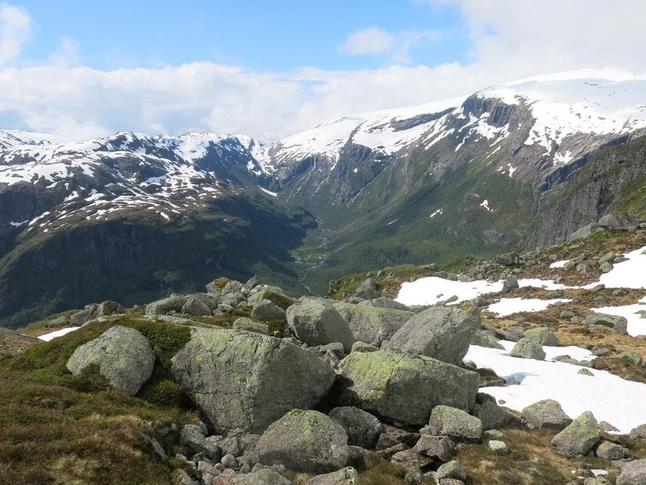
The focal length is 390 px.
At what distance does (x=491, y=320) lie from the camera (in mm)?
58099

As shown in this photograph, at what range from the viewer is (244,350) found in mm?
22416

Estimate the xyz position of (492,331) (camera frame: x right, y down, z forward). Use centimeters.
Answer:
(2018, 1063, 4667)

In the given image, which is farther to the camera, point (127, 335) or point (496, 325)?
point (496, 325)

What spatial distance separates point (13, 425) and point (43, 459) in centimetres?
294

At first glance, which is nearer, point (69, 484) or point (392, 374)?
point (69, 484)

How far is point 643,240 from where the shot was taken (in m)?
69.9

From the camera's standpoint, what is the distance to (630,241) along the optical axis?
71825mm

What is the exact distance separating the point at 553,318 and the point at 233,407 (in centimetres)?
4871

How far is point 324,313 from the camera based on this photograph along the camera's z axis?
32.7 metres

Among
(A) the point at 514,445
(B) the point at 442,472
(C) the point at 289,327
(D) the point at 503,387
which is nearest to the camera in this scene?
(B) the point at 442,472

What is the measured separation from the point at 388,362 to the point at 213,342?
10.7m

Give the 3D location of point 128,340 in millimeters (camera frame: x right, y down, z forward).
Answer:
(-11743, 5918, 23822)

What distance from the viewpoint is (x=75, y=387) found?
2103 centimetres

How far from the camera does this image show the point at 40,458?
14188 mm

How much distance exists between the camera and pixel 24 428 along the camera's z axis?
1564cm

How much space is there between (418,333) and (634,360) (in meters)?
21.2

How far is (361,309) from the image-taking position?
3921 centimetres

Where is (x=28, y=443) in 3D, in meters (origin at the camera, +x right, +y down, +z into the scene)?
(-10.97, 7.52, 14.76)

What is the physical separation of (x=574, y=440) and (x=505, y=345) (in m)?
22.8

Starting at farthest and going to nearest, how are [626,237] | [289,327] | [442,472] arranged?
[626,237]
[289,327]
[442,472]

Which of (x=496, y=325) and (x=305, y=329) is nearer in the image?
(x=305, y=329)

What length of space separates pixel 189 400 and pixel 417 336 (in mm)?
17595
